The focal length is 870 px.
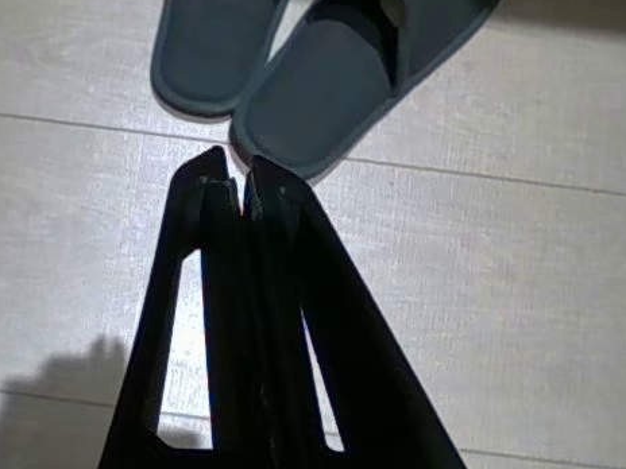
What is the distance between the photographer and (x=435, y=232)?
64.9 centimetres

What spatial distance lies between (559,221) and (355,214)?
14.9 cm

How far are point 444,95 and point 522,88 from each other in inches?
2.34

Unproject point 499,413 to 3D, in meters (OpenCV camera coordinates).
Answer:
(0.126, 0.124, 0.639)

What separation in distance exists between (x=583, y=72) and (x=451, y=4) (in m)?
0.123

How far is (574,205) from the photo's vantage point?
66.9cm

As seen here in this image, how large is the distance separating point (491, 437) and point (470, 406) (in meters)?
0.026

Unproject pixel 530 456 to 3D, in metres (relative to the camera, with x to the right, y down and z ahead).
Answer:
(0.147, 0.153, 0.638)

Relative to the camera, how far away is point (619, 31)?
69.5 centimetres

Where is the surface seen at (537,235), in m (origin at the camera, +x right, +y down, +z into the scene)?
(0.157, 0.000, 0.662)

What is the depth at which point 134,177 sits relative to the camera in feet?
2.021

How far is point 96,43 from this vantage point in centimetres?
62.5

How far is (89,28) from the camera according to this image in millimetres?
625

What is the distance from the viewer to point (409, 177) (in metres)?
0.651

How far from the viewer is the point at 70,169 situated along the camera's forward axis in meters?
0.609

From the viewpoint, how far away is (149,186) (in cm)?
61.3

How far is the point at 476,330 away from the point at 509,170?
120 millimetres
